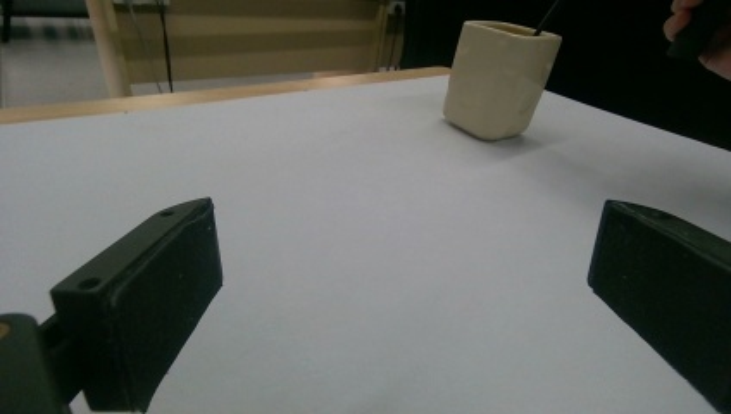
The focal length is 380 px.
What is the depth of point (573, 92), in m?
0.918
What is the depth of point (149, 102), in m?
0.435
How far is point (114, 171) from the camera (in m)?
0.274
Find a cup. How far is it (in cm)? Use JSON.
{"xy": [504, 56], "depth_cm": 35.7}
